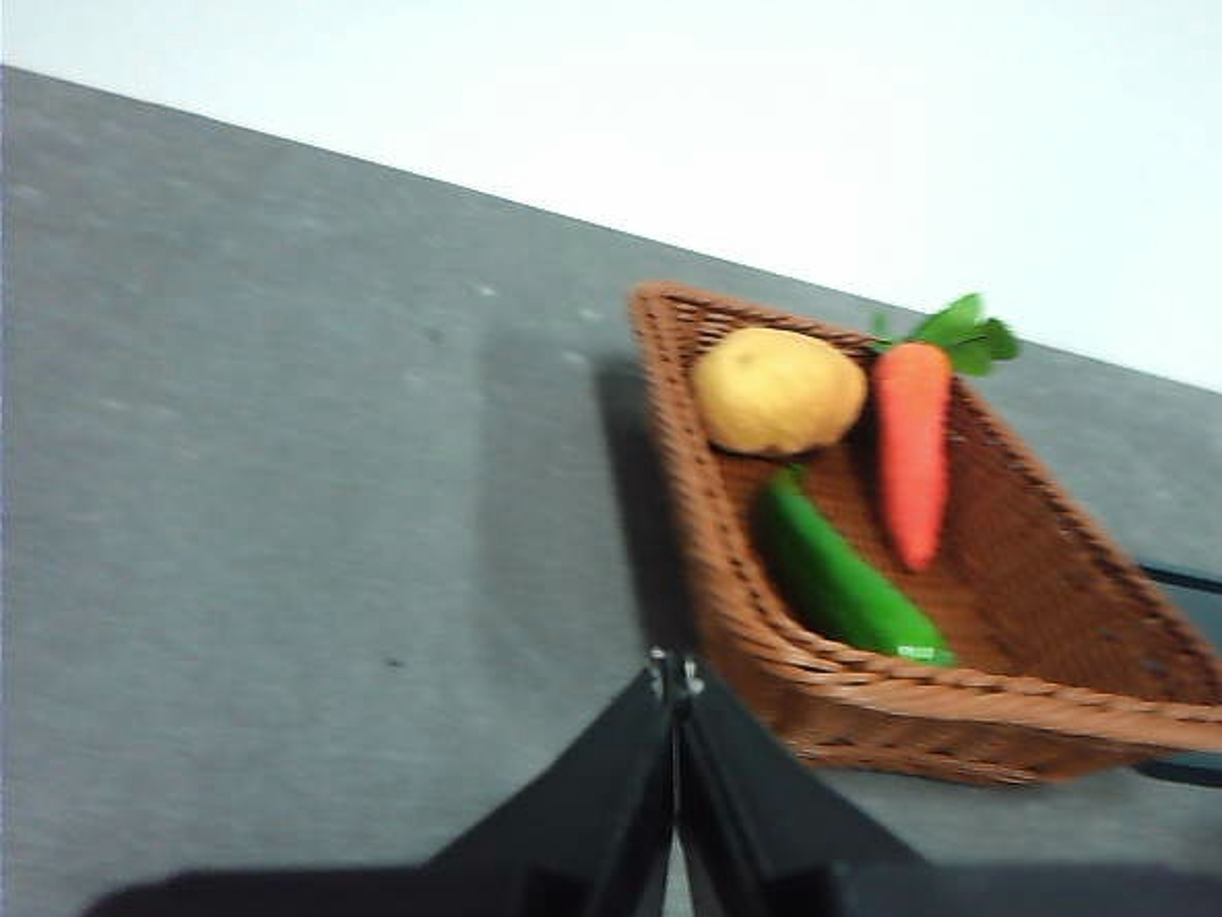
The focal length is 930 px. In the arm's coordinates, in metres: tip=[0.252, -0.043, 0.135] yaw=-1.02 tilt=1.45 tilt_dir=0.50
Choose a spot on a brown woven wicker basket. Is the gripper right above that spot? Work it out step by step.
Brown woven wicker basket: at (1074, 713)
Spot straight below the gripper: below the picture
Error right in the picture ≈ 0.147 m
Error up in the picture ≈ 0.113 m
Picture right, in the arm's axes = (cos(yaw), sin(yaw)) = (cos(-1.02), sin(-1.02)) = (0.523, -0.852)
Picture up, in the arm's axes = (-sin(yaw), cos(yaw)) = (0.852, 0.523)
Move = error right × picture right + error up × picture up = 0.147 × (0.523, -0.852) + 0.113 × (0.852, 0.523) = (0.173, -0.066) m
Target = tip + move = (0.252, -0.043) + (0.173, -0.066) = (0.425, -0.109) m
Distance to move = √(0.173² + (-0.066)²) = 0.185 m
Lined up (within 0.02 m)? 0.185 ≥ 0.02, so no
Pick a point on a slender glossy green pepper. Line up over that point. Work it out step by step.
Slender glossy green pepper: at (845, 581)
Spot straight below the gripper: below the picture
Error right in the picture ≈ 0.094 m
Error up in the picture ≈ 0.187 m
Picture right, in the arm's axes = (cos(yaw), sin(yaw)) = (cos(-1.02), sin(-1.02)) = (0.523, -0.852)
Picture up, in the arm's axes = (-sin(yaw), cos(yaw)) = (0.852, 0.523)
Move = error right × picture right + error up × picture up = 0.094 × (0.523, -0.852) + 0.187 × (0.852, 0.523) = (0.208, 0.018) m
Target = tip + move = (0.252, -0.043) + (0.208, 0.018) = (0.460, -0.025) m
Distance to move = √(0.208² + 0.018²) = 0.209 m
Lined up already (within 0.02 m)? 0.209 ≥ 0.02, so no
